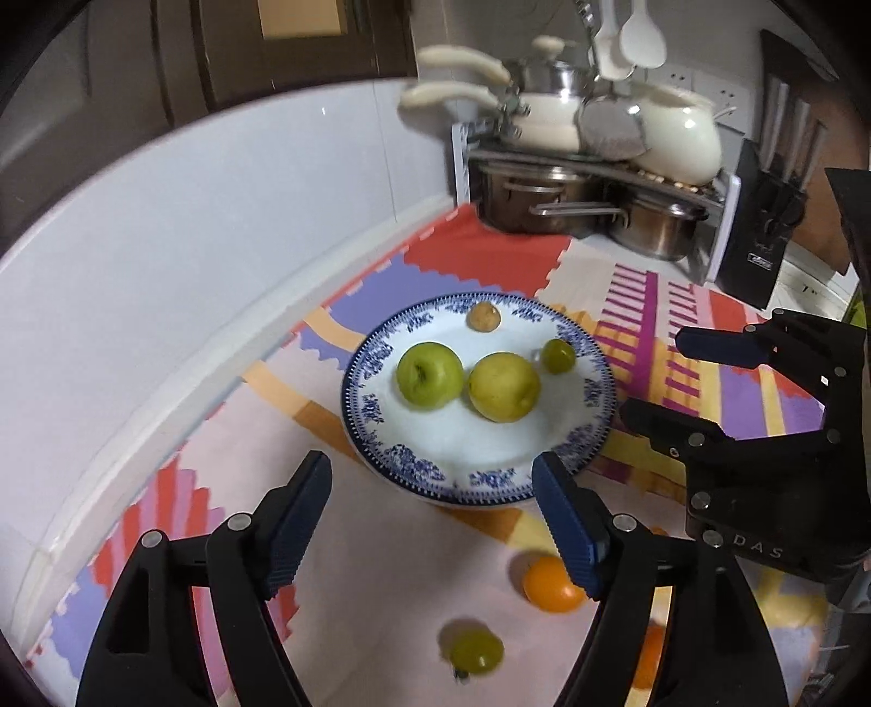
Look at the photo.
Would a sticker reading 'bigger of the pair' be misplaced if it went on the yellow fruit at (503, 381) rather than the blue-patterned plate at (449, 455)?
Yes.
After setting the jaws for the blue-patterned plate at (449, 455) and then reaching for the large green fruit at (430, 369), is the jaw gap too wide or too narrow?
Too wide.
